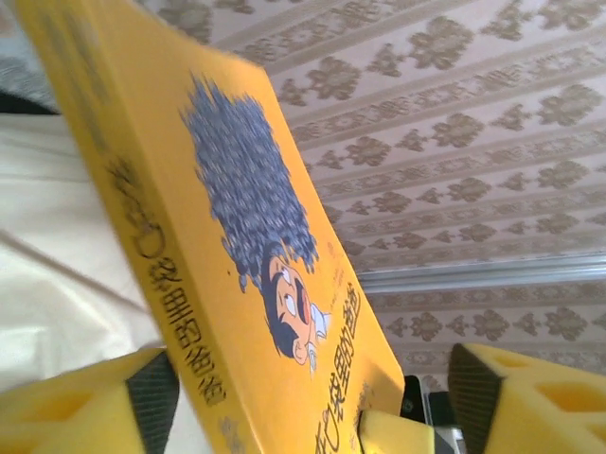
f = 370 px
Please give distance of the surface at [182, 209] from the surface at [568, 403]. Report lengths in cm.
About 9.1 cm
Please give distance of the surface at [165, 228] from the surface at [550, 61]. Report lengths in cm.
About 50.9 cm
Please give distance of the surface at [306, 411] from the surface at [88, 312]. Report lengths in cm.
About 22.5 cm
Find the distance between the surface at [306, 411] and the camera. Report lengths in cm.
About 12.0 cm
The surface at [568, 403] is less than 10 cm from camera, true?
Yep
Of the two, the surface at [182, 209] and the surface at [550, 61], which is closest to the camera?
The surface at [182, 209]
